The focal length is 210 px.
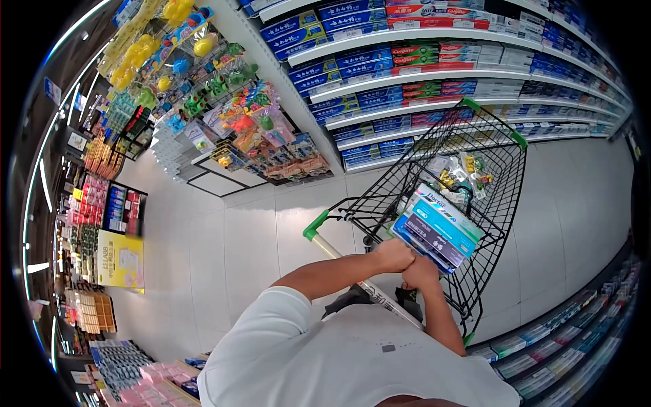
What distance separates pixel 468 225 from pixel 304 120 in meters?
0.826

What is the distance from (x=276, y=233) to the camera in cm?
159.4

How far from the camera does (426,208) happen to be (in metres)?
0.520

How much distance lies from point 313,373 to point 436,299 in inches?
12.95

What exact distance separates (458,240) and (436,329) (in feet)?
0.807

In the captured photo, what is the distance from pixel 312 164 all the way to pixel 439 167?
2.352 ft

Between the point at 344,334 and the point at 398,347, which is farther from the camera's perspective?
the point at 344,334

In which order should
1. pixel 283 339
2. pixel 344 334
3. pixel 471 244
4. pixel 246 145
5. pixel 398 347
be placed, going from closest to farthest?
pixel 283 339
pixel 398 347
pixel 344 334
pixel 471 244
pixel 246 145

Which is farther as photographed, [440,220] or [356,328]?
[440,220]

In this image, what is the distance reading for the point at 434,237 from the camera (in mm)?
489

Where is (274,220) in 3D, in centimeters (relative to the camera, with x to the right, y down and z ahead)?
(-45.1, 10.5, 163.6)

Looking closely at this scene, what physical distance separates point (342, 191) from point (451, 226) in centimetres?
107.2

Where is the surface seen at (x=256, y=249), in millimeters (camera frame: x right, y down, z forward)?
(-612, 346, 1624)

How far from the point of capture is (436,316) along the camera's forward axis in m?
0.352

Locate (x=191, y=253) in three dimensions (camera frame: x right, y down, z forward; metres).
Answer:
(-1.460, 0.486, 1.798)

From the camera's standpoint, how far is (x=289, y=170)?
128.4 centimetres

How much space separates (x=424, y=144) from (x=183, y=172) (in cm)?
163.7

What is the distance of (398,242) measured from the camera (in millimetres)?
481

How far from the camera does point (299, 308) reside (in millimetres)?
269

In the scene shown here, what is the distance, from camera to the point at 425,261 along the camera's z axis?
45.4 centimetres

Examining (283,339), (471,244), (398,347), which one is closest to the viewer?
(283,339)

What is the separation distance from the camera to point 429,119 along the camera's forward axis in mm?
1007
